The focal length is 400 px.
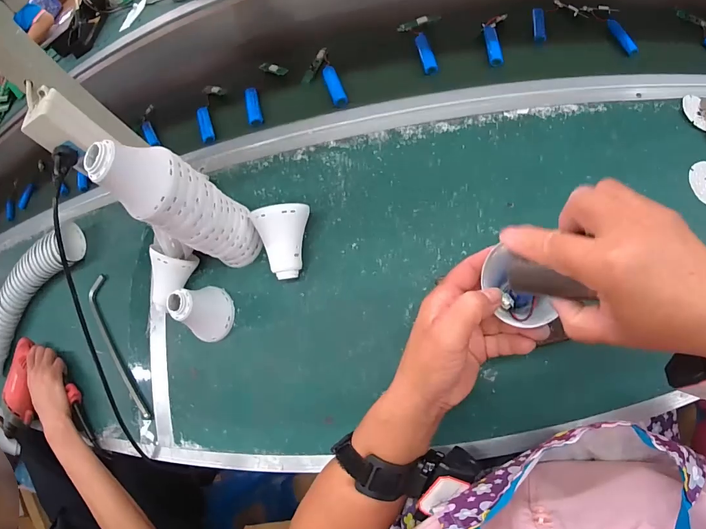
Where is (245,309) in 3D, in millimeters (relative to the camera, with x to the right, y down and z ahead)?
(-126, 53, 450)

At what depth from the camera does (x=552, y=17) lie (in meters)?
0.456

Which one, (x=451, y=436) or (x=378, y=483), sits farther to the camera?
(x=451, y=436)

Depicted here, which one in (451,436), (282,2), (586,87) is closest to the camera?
(451,436)

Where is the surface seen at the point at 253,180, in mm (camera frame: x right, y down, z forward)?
(-131, -107, 498)

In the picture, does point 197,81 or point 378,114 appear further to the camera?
point 197,81

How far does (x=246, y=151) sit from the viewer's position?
51.1cm

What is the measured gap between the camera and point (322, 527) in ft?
0.875

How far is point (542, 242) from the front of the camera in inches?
7.78

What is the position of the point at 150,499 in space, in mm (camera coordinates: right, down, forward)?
(-412, 451, 599)

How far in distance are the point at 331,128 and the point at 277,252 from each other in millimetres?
178

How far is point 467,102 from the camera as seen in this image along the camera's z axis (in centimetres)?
44.6

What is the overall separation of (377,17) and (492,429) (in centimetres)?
56.0

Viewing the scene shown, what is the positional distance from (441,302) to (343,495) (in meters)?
0.168

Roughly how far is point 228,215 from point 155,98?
386 mm

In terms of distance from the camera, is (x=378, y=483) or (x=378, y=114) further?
(x=378, y=114)

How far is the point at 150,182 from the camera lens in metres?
0.298

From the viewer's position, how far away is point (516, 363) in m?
0.356

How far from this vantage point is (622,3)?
42.2 cm

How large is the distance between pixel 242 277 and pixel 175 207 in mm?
157

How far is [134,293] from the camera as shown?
1.671 feet

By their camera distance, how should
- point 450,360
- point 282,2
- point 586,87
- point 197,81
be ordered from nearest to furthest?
point 450,360 → point 586,87 → point 282,2 → point 197,81

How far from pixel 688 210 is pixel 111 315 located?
78.7 cm
